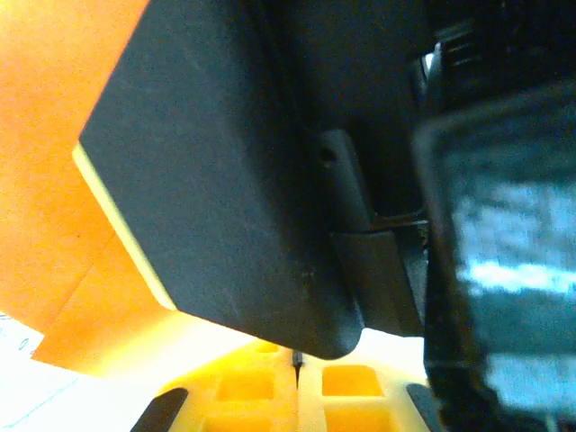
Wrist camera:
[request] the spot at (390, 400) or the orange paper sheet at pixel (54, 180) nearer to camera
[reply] the spot at (390, 400)
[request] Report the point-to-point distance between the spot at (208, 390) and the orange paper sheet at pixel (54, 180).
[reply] 6.7 centimeters
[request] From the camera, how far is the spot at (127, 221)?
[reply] 6.2 centimeters
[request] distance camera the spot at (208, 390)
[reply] 6.3 centimeters
